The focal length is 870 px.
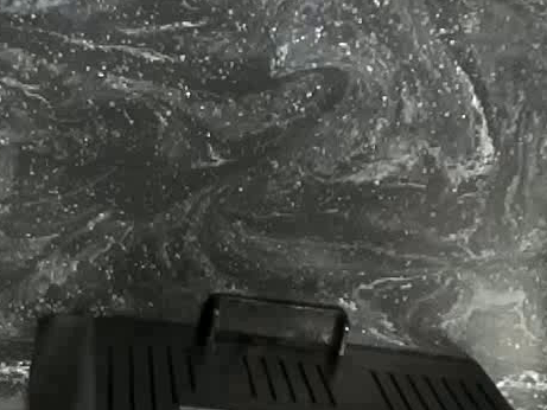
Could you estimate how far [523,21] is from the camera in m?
0.441

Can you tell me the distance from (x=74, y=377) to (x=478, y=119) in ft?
1.166

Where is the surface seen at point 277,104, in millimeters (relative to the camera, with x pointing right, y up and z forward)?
(1, 49, 431)

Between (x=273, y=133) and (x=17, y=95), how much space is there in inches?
4.95

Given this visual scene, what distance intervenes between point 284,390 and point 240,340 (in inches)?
2.01

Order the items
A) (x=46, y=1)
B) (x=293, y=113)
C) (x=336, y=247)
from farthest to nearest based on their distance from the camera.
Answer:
1. (x=336, y=247)
2. (x=293, y=113)
3. (x=46, y=1)

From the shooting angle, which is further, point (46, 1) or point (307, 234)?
point (307, 234)

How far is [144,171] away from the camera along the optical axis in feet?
1.408

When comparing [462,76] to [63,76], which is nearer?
[63,76]

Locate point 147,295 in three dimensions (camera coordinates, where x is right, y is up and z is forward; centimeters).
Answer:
(-6.6, -4.8, 45.2)

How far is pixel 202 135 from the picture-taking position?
429 millimetres

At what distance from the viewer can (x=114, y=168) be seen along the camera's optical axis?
42.6 centimetres

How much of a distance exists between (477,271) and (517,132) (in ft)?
0.253

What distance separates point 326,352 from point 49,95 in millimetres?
197

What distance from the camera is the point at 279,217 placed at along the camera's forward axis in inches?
17.75

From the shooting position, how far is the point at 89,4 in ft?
1.308

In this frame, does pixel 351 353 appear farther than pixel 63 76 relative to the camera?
Yes

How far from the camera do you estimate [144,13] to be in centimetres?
40.5

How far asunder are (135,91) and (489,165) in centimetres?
18.4

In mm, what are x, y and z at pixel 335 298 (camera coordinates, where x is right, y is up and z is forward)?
(32, -50, 472)

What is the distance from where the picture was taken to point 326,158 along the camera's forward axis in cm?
44.5

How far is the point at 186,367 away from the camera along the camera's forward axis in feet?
1.378

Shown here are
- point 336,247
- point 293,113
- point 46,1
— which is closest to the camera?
point 46,1
